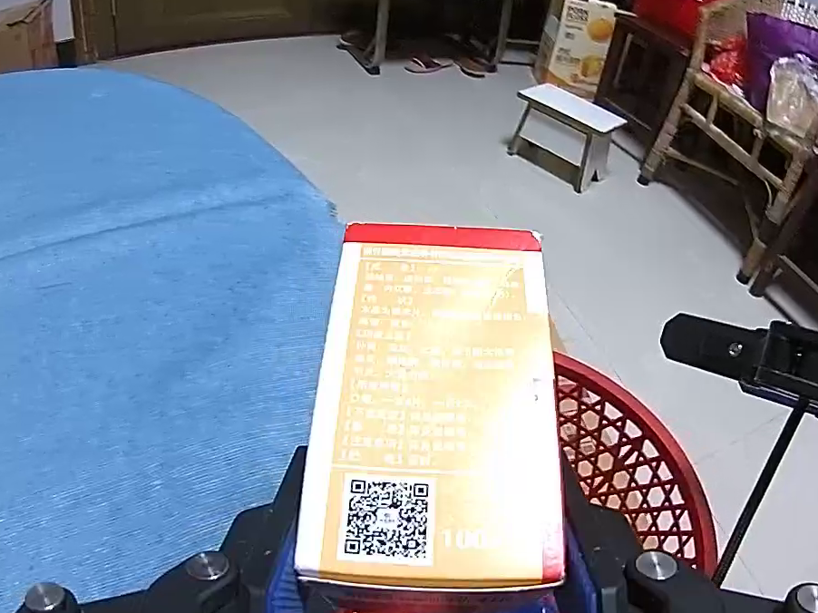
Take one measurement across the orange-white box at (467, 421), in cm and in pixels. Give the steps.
Physical size ≈ 4.6 cm
Edge pixels: (313, 416), (555, 425)
Size in pixels = √((555 - 313)² + (425 - 416)²) = 242 px
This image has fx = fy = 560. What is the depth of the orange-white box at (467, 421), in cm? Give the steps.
Depth = focal length · physical size / size in pixels = 560 · 4.6 / 242 = 10.6 cm
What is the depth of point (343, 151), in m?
1.62
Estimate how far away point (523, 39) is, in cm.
248.3
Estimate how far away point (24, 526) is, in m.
0.17
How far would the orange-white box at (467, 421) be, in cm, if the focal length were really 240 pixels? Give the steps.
Depth = focal length · physical size / size in pixels = 240 · 4.6 / 242 = 4.6 cm
